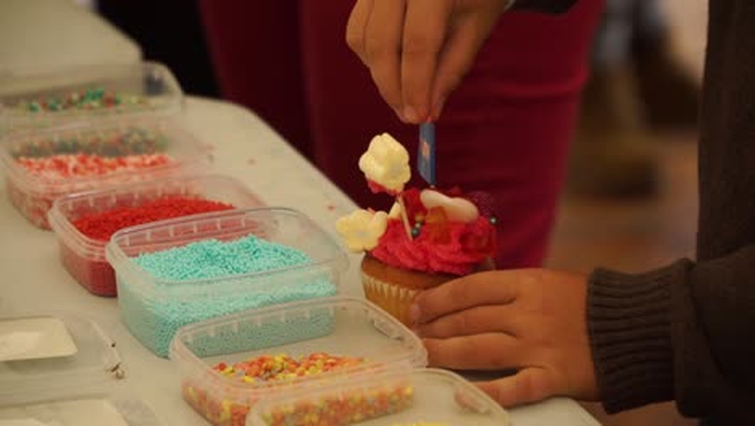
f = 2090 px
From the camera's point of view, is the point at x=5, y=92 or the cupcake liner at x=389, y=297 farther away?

The point at x=5, y=92 is more distant.

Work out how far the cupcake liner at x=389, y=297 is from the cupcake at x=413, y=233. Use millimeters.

Roughly 35 mm in a straight line.

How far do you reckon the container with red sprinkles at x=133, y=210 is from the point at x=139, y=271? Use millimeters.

Roughly 117 mm in a straight line.

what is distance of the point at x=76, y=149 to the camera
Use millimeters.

Looks like 1298 mm.

